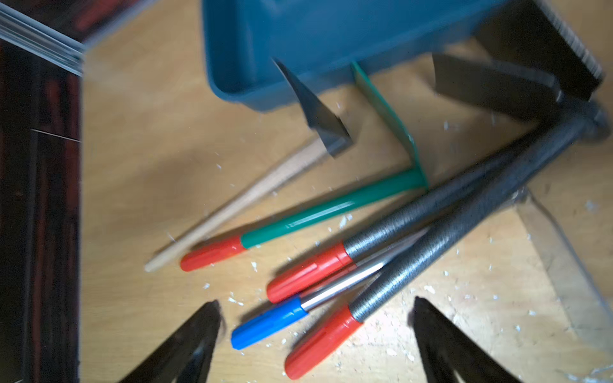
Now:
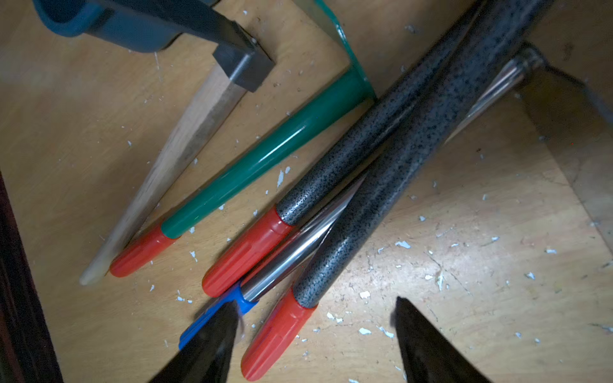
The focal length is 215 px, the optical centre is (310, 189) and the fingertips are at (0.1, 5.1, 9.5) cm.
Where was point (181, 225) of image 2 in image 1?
[257, 239]
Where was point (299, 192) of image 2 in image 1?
[364, 236]
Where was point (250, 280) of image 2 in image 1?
[309, 294]
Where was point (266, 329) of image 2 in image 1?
[320, 334]
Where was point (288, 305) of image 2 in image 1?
[344, 317]
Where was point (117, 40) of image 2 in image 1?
[246, 103]
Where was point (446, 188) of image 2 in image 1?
[465, 256]
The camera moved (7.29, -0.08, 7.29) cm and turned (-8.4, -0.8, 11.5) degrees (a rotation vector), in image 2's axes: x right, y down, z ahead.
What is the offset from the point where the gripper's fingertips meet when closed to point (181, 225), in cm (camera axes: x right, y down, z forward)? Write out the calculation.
In image 1: (257, 239)
Lens distortion: small
Without the rotation = (257, 239) rotated by (8.4, 0.8, -11.5) degrees = (269, 216)
Disparity in x = 269 - 181 = 88 px
Pixels from centre = 269 - 310 = -41 px
Depth = (focal length * move right - pixels from centre * move ahead) / disparity = (215 * 7.29 - (-41) * 7.29) / 88 = (1567.35 - (-298.89)) / 88 = 1866.24 / 88 = 21.2 cm
Right of the camera ≈ -12.8 cm
Down from the camera ≈ 3.3 cm
Offset = (right, down, depth) - fingertips = (-12.8, 3.3, 21.2) - (0.1, 5.1, 9.5) = (-12.9, -1.8, 11.7) cm
Between the fingers? no
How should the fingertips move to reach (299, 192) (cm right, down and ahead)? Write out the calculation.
In image 1: (364, 236)
Lens distortion: small
Without the rotation = (364, 236) rotated by (8.4, 0.8, -11.5) degrees = (371, 192)
Disparity in x = 371 - 299 = 72 px
Pixels from centre = 371 - 310 = 61 px
Depth = (focal length * move right - pixels from centre * move ahead) / disparity = (215 * 7.29 - 61 * 7.29) / 72 = (1567.35 - 444.69) / 72 = 1122.66 / 72 = 15.6 cm
Right of the camera = (x - centre x) * depth / focal length = (299 - 310) * 15.6 / 215 = -0.8 cm
Down from the camera = (y - centre y) * depth / focal length = (192 - 189) * 15.6 / 215 = 0.2 cm
Offset = (right, down, depth) - fingertips = (-0.8, 0.2, 15.6) - (0.1, 5.1, 9.5) = (-0.9, -4.9, 6.1) cm
Between the fingers? no
